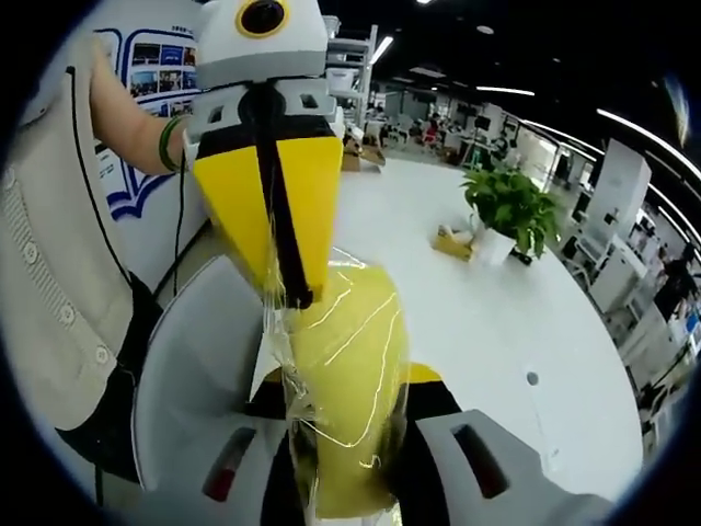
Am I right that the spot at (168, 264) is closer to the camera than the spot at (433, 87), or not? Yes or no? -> Yes
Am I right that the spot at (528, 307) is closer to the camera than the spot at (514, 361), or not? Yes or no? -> No
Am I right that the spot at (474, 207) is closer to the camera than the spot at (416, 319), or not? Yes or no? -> No
